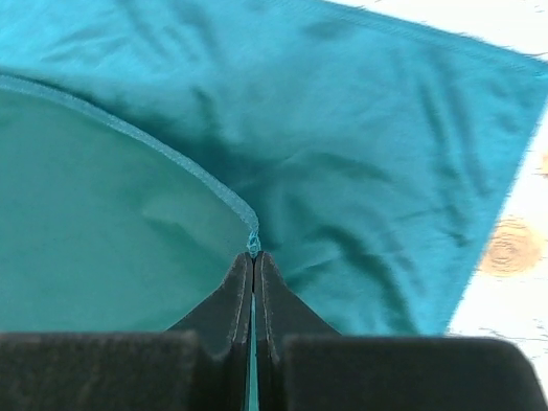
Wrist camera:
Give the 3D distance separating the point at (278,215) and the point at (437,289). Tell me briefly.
The straight-line distance between the point at (278,215) and the point at (437,289) is 10.4 centimetres.
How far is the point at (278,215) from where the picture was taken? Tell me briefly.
The distance from the camera to the point at (278,215) is 24.2 centimetres.
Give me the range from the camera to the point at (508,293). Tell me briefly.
Along the camera's viewing axis, the point at (508,293) is 24.6 centimetres out.
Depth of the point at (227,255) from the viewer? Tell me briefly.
Measured from the camera, the point at (227,255) is 24.6 centimetres away.
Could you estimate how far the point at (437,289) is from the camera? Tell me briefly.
The camera sees the point at (437,289) at a depth of 24.7 centimetres.
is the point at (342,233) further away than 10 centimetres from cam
yes
